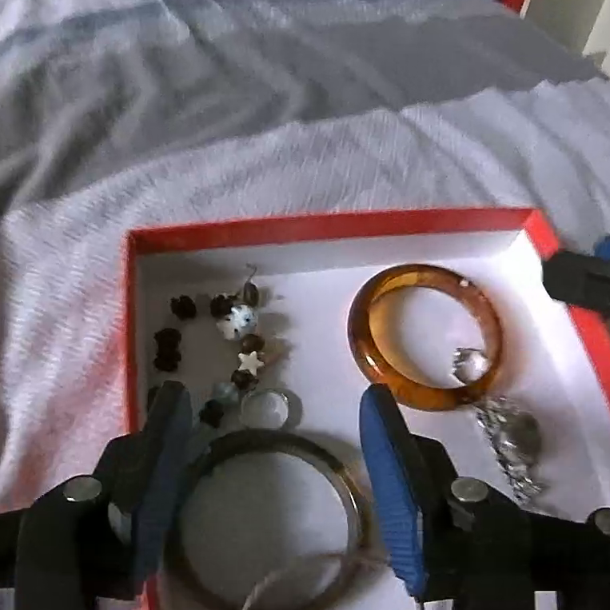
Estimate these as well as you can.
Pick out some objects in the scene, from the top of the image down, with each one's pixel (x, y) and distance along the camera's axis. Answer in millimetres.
- amber bangle: [368, 356]; 205 mm
- silver ring: [257, 404]; 193 mm

